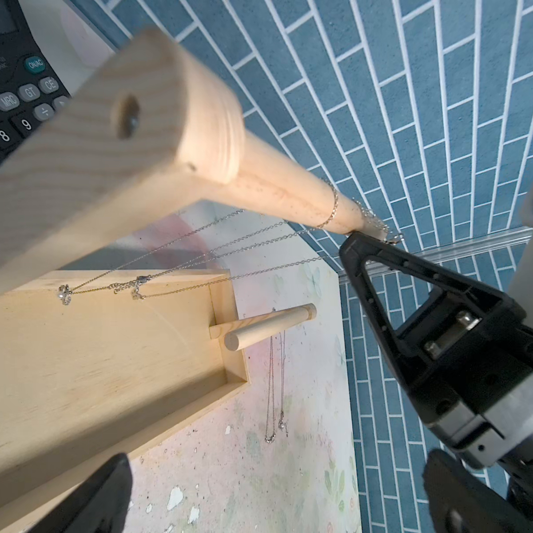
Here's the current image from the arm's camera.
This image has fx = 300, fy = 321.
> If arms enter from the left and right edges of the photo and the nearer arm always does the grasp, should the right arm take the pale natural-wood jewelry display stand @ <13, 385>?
no
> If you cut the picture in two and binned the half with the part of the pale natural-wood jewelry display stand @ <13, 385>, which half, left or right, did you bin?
left
